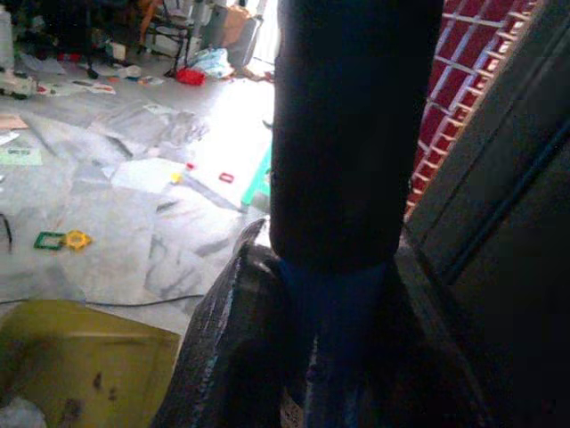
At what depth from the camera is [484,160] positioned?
0.43 meters

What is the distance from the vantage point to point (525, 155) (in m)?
0.41

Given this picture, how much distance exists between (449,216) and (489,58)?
0.19 m

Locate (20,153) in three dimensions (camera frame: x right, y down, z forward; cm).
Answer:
(-101.1, -21.4, 138.0)

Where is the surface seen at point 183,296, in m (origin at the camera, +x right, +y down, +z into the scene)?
(-0.304, 0.256, 1.074)

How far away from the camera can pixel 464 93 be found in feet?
1.46

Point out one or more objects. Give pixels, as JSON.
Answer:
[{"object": "broom handle", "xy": [337, 134]}, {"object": "dustpan", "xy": [80, 365]}]

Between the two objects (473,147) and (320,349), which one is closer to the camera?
(320,349)

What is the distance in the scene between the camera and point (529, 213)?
434mm

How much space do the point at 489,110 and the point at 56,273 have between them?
3.570 ft

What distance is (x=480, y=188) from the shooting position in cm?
44.2

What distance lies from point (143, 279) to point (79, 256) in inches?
7.92

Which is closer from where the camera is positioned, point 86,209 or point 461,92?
point 461,92

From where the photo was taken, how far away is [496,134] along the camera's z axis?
0.41 meters

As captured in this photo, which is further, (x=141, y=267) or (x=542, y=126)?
(x=141, y=267)

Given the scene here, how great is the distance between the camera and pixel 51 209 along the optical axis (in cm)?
119.7

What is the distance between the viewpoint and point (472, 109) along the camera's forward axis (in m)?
0.42

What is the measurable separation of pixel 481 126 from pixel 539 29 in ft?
0.34
